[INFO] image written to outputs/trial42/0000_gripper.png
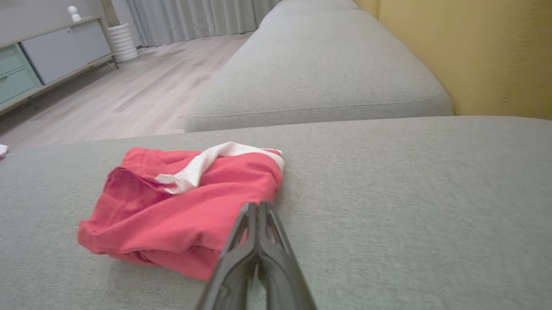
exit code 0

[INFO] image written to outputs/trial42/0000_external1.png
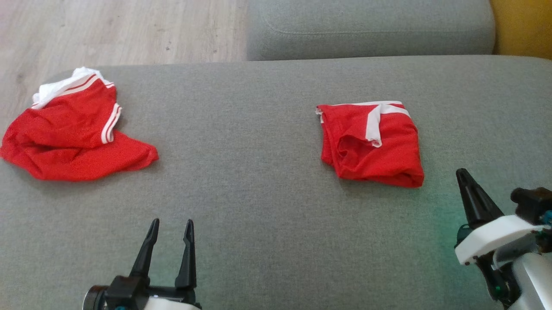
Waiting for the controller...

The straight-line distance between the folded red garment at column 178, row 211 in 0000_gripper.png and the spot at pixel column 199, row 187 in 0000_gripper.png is 2.6 centimeters.
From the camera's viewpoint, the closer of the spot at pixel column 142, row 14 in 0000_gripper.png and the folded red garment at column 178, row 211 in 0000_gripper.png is the folded red garment at column 178, row 211 in 0000_gripper.png.
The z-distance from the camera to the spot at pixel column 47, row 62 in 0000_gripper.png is 201.2 centimeters.
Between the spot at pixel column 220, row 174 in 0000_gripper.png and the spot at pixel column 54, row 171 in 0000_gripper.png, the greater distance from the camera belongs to the spot at pixel column 54, row 171 in 0000_gripper.png.
